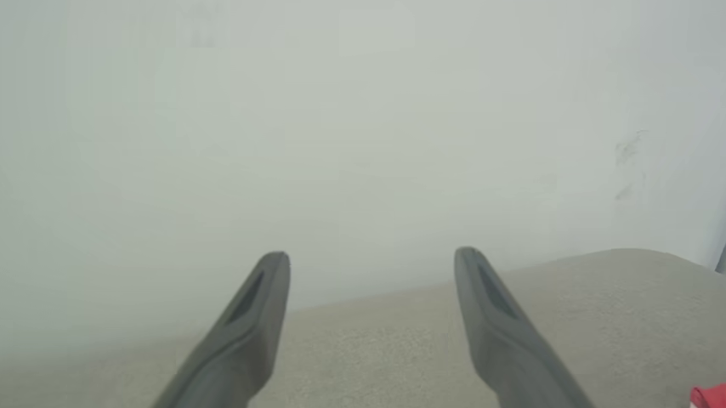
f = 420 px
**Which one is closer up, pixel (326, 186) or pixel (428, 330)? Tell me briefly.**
pixel (428, 330)

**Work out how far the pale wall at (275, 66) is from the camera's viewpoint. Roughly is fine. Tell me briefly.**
Looks like 20 inches.

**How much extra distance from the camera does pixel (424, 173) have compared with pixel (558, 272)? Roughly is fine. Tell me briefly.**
Something like 4 inches.

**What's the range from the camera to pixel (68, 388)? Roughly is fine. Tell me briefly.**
13 inches, roughly.

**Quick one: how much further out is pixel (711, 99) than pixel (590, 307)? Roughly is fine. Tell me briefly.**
About 15 inches.

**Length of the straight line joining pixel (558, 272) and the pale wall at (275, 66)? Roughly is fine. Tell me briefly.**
About 17 inches.

